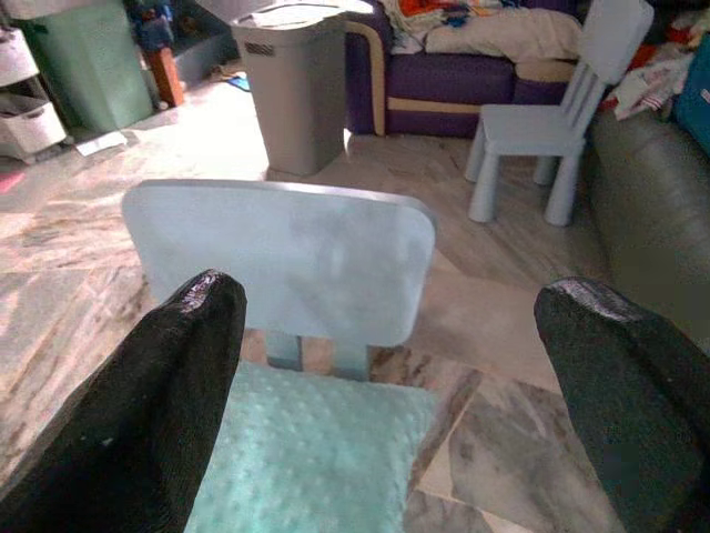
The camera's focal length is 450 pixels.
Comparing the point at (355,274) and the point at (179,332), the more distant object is the point at (355,274).
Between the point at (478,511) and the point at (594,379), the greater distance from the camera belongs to the point at (478,511).
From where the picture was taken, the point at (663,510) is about 6.5 cm away.
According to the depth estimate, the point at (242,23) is 155.3 cm from the camera.
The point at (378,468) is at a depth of 43.5 cm.
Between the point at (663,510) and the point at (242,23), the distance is 176.7 cm.
